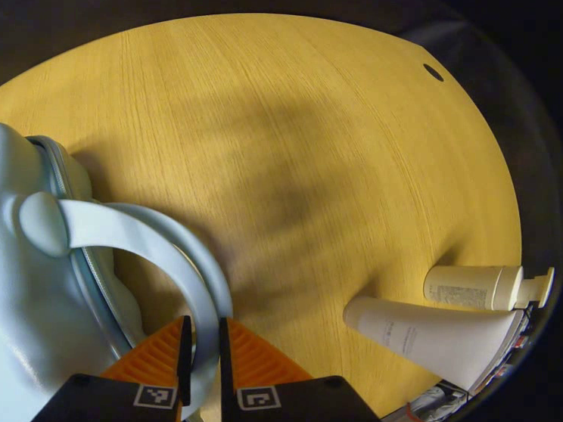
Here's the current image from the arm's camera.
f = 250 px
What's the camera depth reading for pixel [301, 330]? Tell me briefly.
The camera's distance to pixel [301, 330] comes out to 6.3 inches.
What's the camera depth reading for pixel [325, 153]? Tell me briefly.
The camera's distance to pixel [325, 153] comes out to 7.6 inches.
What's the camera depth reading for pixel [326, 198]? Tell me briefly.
The camera's distance to pixel [326, 198] comes out to 7.2 inches.
